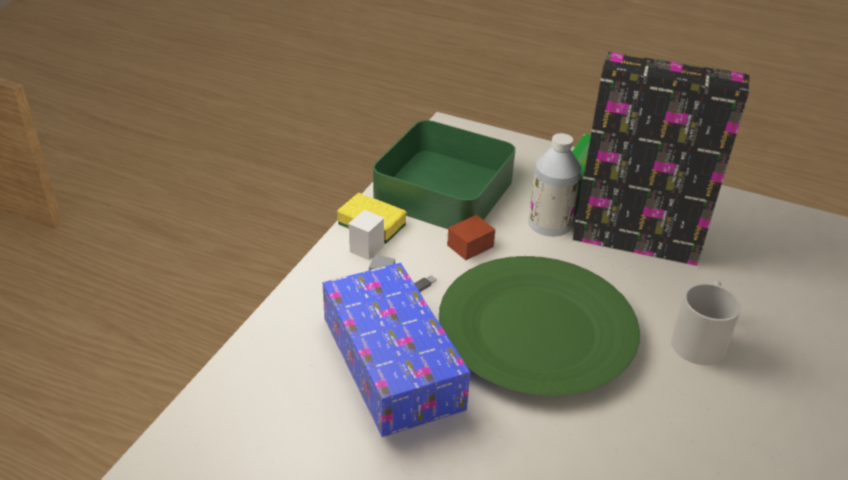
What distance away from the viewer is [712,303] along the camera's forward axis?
1134 mm

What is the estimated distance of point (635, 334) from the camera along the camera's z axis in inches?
44.35

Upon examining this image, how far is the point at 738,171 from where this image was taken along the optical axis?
9.317ft

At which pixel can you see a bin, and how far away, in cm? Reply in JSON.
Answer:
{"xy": [444, 171], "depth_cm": 144.6}

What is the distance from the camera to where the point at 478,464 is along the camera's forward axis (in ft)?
3.214

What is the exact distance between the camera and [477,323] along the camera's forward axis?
115.5cm

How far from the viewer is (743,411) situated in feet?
3.458

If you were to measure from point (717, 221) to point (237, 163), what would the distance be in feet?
5.894

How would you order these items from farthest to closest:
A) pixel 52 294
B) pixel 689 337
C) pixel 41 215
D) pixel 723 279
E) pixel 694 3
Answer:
pixel 694 3, pixel 41 215, pixel 52 294, pixel 723 279, pixel 689 337

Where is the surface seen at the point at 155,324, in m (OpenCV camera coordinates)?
(-0.688, 0.216, 2.192)

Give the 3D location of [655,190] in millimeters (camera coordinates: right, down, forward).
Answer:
(329, -70, 1218)

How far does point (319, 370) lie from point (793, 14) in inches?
139.04

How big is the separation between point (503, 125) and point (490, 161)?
161.3 cm

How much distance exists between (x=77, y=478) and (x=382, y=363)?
112.6cm

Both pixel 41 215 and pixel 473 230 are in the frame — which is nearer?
pixel 473 230

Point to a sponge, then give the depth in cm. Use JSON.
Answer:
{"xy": [374, 207], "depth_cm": 131.7}

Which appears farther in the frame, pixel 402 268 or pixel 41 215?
pixel 41 215

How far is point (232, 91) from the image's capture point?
10.369 feet

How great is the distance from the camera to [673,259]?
1278 millimetres
